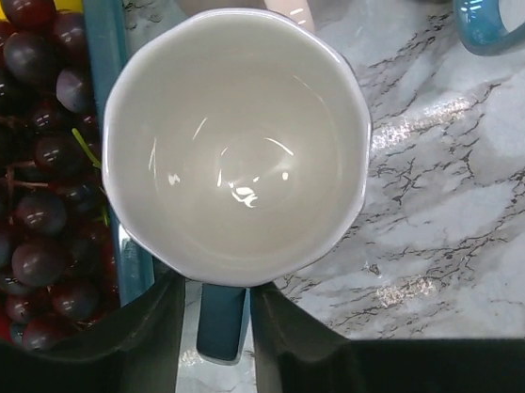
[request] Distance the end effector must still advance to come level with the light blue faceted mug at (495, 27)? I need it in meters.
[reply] 0.097
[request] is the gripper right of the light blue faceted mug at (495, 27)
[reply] Nope.
